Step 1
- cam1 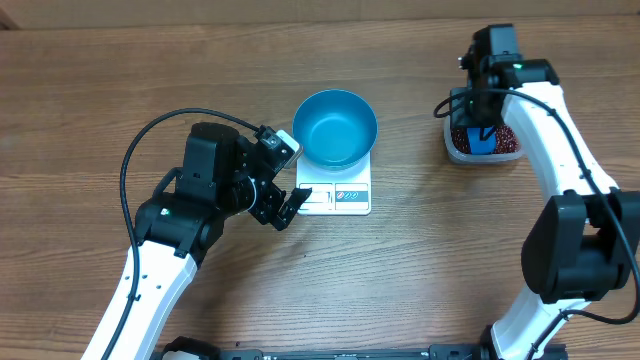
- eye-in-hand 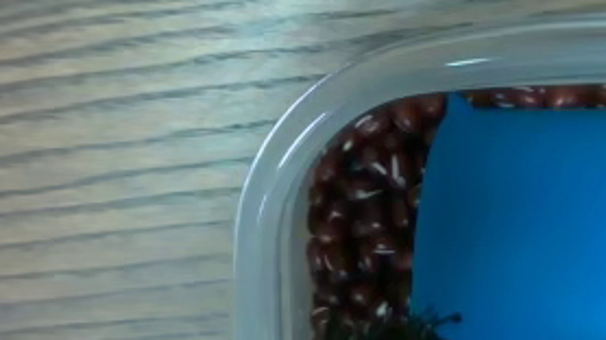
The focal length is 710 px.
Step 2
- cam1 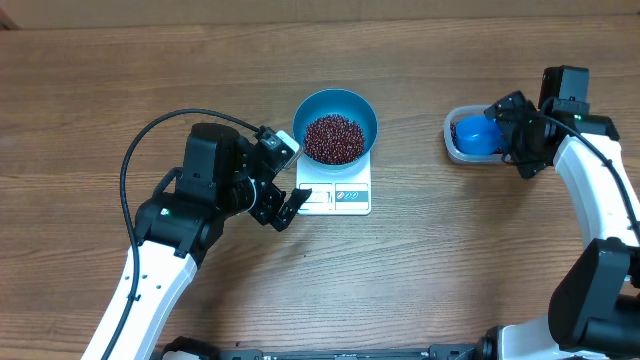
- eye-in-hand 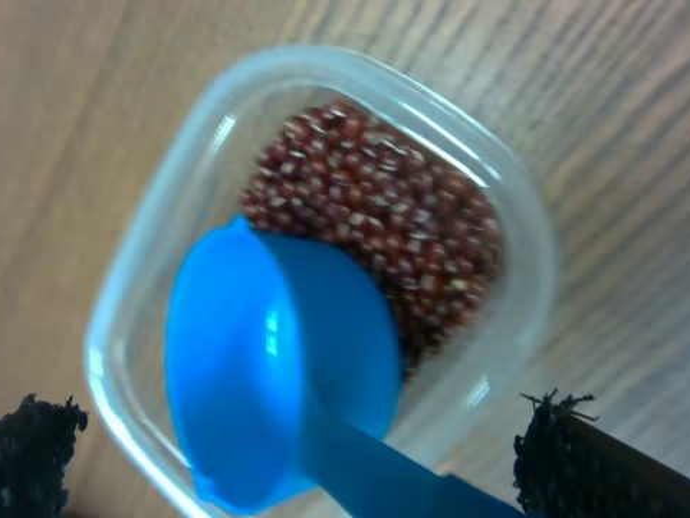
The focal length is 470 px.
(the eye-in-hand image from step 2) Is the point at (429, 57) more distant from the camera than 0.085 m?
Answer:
Yes
